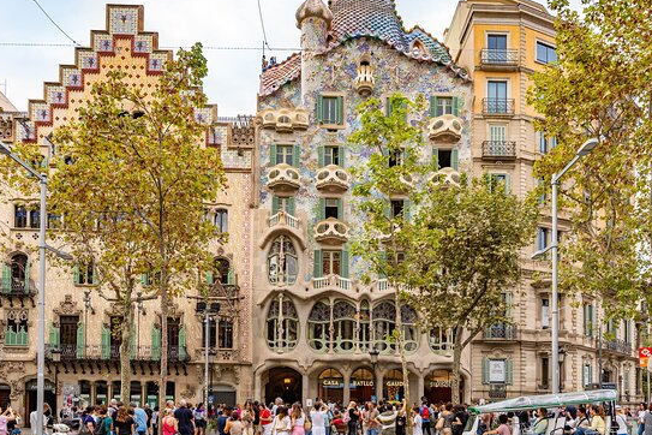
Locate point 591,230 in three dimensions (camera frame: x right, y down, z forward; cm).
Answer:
(860, 41, 2758)

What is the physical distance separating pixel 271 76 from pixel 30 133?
14.9 metres

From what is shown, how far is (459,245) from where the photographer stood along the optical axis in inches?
1352

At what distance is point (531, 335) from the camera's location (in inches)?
1851

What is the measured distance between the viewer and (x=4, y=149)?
23835 mm

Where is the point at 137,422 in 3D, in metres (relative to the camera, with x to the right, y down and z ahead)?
(-6.02, 6.54, 27.50)

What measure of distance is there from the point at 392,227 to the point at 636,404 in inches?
1389

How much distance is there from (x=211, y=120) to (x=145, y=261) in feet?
63.5

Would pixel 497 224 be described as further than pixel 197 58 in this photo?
Yes

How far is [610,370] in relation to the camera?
52.2 meters

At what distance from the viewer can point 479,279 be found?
3480 cm

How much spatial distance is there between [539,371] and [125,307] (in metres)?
24.3

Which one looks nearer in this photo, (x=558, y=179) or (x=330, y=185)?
(x=558, y=179)

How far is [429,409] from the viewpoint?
35.1 metres

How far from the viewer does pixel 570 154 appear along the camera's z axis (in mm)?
27496

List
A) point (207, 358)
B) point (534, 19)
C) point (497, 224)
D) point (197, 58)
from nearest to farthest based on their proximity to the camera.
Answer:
1. point (197, 58)
2. point (497, 224)
3. point (207, 358)
4. point (534, 19)

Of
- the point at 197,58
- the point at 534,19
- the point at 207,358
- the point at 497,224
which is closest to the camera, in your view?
the point at 197,58

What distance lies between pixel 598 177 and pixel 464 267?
29.8ft

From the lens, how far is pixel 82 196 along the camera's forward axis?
29919mm

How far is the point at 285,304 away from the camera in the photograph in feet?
153

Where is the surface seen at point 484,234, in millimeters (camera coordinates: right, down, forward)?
(6365, 699, 34297)

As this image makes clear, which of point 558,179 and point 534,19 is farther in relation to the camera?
point 534,19

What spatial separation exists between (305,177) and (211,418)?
16.9 meters
